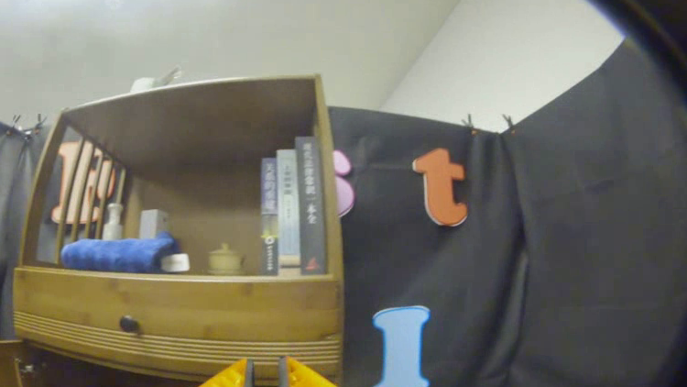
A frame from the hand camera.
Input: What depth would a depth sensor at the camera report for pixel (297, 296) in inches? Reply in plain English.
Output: 13.9 in.
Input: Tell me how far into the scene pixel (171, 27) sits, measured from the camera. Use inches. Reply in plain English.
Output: That's 61.3 in.
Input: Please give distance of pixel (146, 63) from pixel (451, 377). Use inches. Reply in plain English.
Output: About 111.8 in apart.
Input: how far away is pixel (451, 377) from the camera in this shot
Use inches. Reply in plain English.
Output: 29.5 in.
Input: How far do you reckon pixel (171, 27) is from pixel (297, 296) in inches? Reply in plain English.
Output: I'd say 88.2 in.
